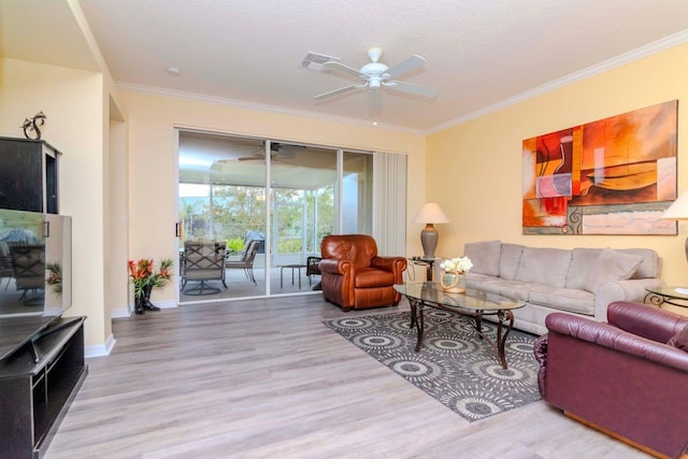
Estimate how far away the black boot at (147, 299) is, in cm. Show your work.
Endpoints: (146, 285), (155, 311)
Real size ≈ 34.3 cm
Apparent size = √((155 - 146)² + (311 - 285)²) = 28 px
Focal length ≈ 340 px
Depth = focal length × real size / apparent size = 340 × 34.3 / 28 = 416.5 cm
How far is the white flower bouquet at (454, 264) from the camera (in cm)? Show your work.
Endpoints: (440, 268), (472, 263)
Real size ≈ 30.7 cm
Apparent size = √((472 - 440)² + (268 - 263)²) = 32 px
Depth = focal length × real size / apparent size = 340 × 30.7 / 32 = 326.2 cm
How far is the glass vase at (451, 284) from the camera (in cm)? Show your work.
Endpoints: (440, 282), (466, 282)
Real size ≈ 24.5 cm
Apparent size = 466 - 440 = 26 px
Depth = focal length × real size / apparent size = 340 × 24.5 / 26 = 320.4 cm
